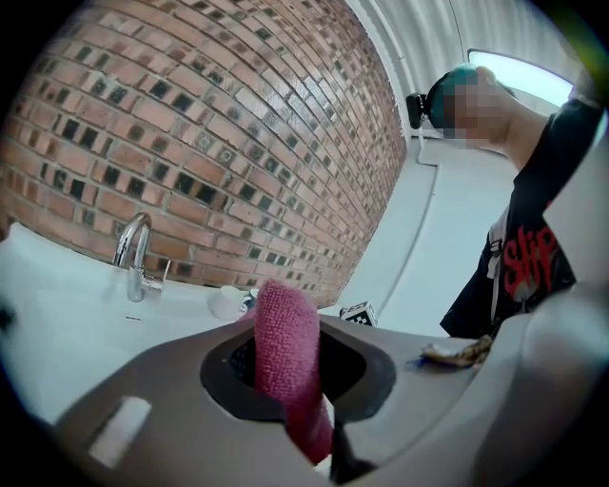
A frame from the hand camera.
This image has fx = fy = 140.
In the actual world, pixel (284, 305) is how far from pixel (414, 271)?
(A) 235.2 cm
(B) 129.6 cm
B
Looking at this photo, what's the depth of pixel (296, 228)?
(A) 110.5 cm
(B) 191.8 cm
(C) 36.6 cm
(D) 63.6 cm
D
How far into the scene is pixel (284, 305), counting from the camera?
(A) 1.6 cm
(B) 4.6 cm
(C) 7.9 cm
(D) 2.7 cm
C
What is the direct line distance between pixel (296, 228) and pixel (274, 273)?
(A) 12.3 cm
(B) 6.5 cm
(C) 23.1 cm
C
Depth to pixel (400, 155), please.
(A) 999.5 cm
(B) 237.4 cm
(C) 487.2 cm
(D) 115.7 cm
D
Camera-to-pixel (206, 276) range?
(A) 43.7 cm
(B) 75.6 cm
A
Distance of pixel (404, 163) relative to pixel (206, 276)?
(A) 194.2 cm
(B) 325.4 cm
A
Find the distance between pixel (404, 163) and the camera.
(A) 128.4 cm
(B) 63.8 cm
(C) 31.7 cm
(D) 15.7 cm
A
